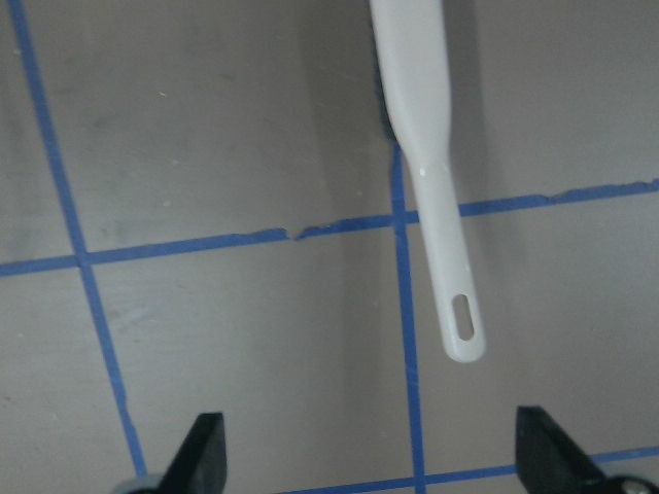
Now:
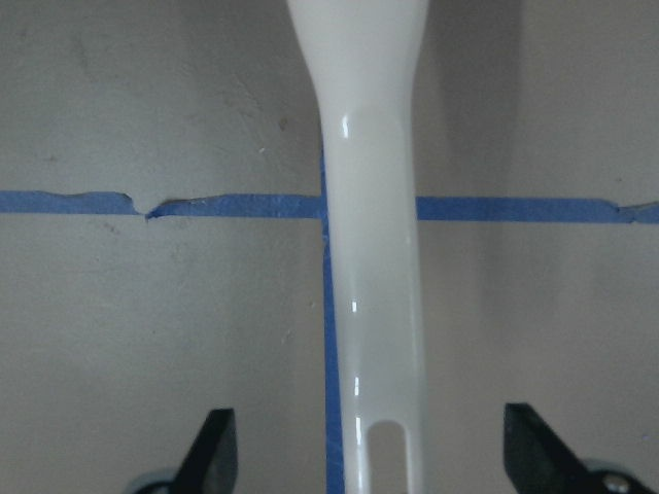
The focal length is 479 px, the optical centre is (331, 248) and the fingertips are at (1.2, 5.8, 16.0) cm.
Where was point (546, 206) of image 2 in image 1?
[510, 201]
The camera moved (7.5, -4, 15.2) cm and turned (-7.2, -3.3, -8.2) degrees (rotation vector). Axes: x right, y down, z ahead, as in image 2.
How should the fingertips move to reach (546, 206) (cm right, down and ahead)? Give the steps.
Match in image 1: (510, 201)
Lens distortion: small
Without the rotation = (510, 201) rotated by (7.2, 3.3, 8.2) degrees = (555, 167)
Disparity in y = 167 − 206 = -39 px
Pixels from centre = 167 − 248 = -81 px
Depth = (focal length × move down − pixels from centre × move ahead) / disparity = (479 × (-4) − (-81) × 15.2) / (-39) = (-1916 − (-1231.2)) / (-39) = -684.8 / (-39) = 17.6 cm
Right of the camera = (x − centre x) × depth / focal length = (546 − 331) × 17.6 / 479 = 7.9 cm
Down from the camera = (y − centre y) × depth / focal length = (206 − 248) × 17.6 / 479 = -1.5 cm
From the fingertips = (right, down, depth) − fingertips = (7.9, -1.5, 17.6) − (1.2, 5.8, 16.0) = (6.7, -7.3, 1.6) cm
Between the fingers? no
